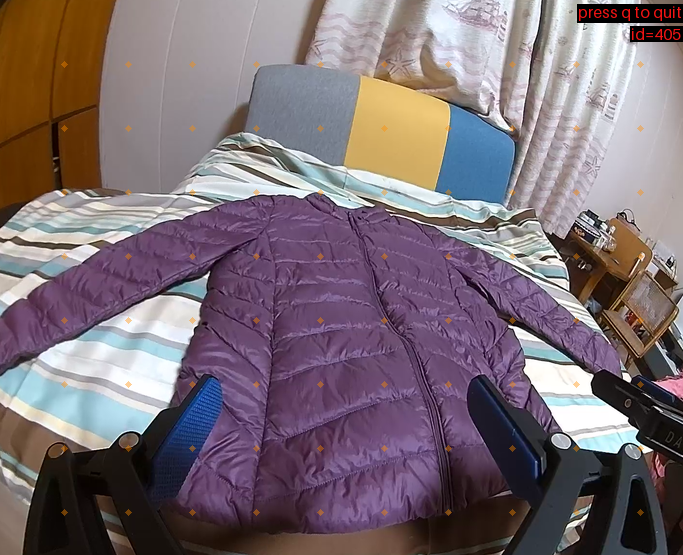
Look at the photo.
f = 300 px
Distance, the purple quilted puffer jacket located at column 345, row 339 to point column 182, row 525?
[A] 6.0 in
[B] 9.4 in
B
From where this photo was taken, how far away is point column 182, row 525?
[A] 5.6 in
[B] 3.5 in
A
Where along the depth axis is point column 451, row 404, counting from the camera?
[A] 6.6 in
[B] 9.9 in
B
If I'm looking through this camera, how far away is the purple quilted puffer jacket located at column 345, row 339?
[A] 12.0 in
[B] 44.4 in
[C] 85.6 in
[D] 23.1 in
A
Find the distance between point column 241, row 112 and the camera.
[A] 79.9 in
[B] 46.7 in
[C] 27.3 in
B
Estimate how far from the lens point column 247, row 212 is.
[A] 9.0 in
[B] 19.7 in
B
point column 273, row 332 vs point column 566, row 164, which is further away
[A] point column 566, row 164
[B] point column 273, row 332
A
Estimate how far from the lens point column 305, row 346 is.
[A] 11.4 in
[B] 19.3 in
A
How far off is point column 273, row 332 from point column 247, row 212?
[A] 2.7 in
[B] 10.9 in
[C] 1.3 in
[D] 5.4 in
B
